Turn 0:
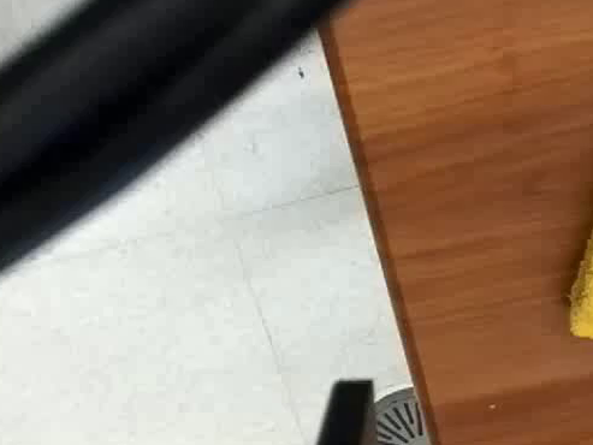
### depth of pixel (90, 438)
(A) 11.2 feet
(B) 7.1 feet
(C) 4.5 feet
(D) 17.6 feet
(C) 4.5 feet

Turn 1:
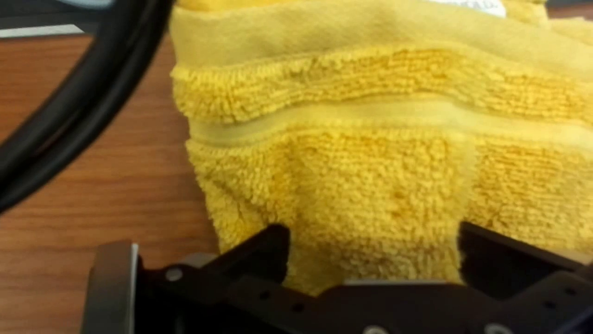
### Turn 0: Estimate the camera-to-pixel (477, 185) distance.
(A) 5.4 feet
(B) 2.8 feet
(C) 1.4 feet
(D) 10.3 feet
(C) 1.4 feet

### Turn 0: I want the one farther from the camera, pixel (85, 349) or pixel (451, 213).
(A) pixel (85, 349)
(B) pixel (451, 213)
(A) pixel (85, 349)

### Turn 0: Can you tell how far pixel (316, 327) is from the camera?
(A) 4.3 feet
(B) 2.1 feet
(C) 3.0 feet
(A) 4.3 feet

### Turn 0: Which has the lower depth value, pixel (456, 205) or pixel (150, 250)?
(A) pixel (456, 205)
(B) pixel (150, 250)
(A) pixel (456, 205)

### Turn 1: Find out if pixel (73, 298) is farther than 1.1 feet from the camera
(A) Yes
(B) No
(B) No

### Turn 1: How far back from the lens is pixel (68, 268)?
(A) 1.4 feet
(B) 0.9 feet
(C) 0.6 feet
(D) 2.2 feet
(C) 0.6 feet

